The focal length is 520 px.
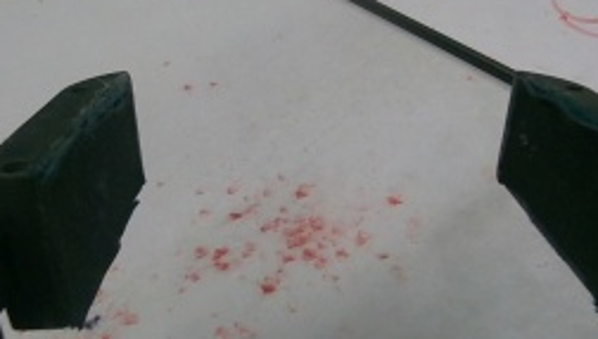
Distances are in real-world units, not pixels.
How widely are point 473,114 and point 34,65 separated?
220mm

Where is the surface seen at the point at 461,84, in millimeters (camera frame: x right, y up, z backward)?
(64, 34, -200)

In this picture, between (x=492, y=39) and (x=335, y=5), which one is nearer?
(x=492, y=39)

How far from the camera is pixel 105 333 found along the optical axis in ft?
0.541

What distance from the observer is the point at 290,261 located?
168mm

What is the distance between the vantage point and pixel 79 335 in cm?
16.6

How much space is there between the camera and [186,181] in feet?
0.647

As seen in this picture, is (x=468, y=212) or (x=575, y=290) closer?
(x=575, y=290)

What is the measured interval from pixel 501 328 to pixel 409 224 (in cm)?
4.1

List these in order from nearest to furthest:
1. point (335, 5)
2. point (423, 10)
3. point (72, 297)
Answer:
1. point (72, 297)
2. point (423, 10)
3. point (335, 5)

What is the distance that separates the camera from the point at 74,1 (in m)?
0.301

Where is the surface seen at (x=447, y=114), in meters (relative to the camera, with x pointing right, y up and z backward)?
(0.055, 0.021, -0.192)

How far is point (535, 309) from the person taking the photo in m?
0.145

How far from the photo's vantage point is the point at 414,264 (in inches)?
6.27

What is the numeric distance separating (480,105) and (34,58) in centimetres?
22.6

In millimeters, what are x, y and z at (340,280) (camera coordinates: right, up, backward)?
(13, -34, -161)

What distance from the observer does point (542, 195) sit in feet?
0.328

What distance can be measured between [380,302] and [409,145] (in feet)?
0.197

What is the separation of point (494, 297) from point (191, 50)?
0.572 feet

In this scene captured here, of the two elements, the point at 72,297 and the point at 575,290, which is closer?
the point at 72,297

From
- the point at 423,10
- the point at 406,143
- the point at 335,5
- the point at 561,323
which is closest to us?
the point at 561,323

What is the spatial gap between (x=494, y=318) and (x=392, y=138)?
0.237 ft

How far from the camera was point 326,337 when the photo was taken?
151mm
